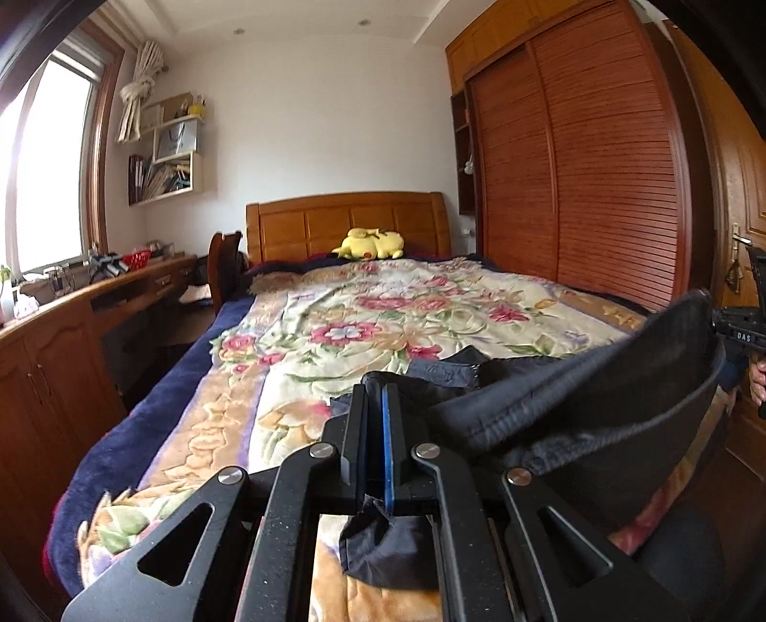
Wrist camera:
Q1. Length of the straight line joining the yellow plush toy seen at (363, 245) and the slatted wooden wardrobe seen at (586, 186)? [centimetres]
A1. 131.3 centimetres

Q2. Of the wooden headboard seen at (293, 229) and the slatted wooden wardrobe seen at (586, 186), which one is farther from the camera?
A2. the wooden headboard

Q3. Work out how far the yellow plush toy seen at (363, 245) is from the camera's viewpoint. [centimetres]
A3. 178.2 centimetres

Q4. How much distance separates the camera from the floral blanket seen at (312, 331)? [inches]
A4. 34.2 inches

